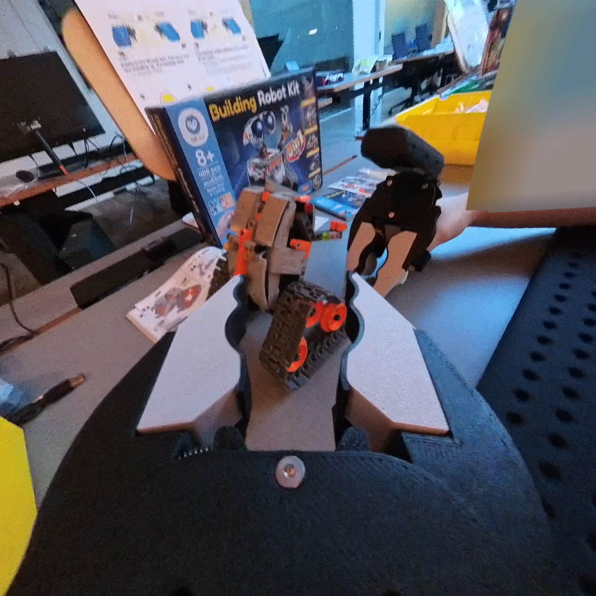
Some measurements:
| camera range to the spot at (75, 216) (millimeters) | 1652 |
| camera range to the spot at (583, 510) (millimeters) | 140 |
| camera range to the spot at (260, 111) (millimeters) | 421 |
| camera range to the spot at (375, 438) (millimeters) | 67 |
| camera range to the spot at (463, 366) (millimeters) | 234 |
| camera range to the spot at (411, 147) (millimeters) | 219 |
